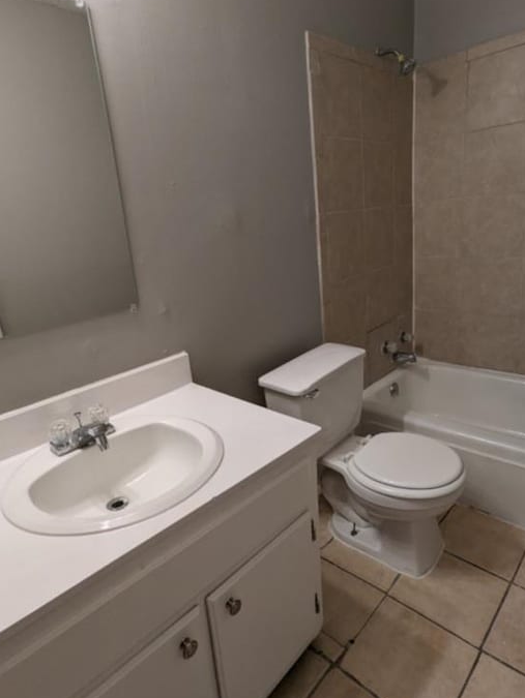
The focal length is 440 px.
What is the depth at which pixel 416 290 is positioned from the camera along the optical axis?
250 cm

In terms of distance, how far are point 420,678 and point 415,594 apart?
29cm

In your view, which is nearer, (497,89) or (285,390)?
(285,390)

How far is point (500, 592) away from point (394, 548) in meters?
0.36

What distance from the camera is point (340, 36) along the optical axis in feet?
5.79

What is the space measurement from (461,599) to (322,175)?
162 cm

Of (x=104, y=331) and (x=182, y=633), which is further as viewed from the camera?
(x=104, y=331)

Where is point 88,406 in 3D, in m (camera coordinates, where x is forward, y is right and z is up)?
(1.17, -0.46, -0.16)

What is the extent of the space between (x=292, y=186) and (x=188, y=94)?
51 centimetres

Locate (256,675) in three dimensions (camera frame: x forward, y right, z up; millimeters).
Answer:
(1037, -15, -783)

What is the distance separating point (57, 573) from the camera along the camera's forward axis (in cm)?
67

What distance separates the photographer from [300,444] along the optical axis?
39.5 inches

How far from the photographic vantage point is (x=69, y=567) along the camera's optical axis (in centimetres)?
68

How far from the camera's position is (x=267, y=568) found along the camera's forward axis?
39.6 inches

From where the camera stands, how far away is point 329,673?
1257 millimetres

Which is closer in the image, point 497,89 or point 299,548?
point 299,548

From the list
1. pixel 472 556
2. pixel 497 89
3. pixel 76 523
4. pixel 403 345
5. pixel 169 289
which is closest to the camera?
pixel 76 523

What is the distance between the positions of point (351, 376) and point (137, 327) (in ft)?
2.78

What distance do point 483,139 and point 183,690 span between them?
2.39 m

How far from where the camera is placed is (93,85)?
3.64ft

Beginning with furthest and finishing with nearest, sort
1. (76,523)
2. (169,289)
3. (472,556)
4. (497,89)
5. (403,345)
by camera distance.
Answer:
(403,345) > (497,89) > (472,556) > (169,289) > (76,523)

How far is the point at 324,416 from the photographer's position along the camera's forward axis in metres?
1.61

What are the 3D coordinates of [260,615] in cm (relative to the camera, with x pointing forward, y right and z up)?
(101, 0, -62)
